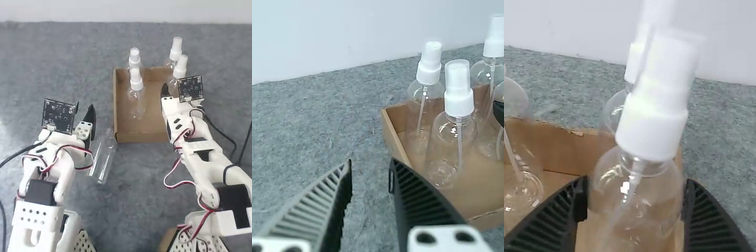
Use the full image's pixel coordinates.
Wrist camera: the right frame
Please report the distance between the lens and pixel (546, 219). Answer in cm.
9.4
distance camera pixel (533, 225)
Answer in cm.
9.1
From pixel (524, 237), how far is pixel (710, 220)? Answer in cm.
6.1
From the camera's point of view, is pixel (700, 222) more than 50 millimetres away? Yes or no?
Yes
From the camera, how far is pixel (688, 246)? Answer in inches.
3.4
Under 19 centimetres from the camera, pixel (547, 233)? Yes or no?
Yes
